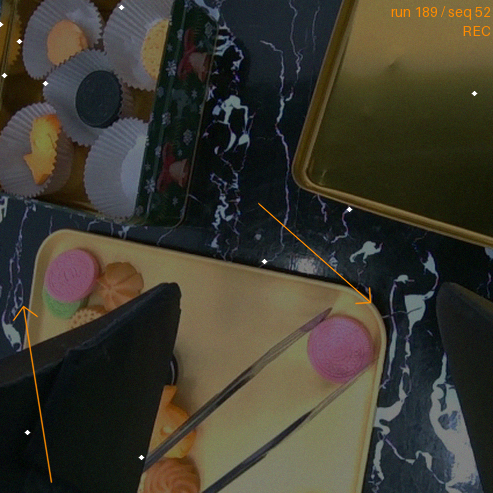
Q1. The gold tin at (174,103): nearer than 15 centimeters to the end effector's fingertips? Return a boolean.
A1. false

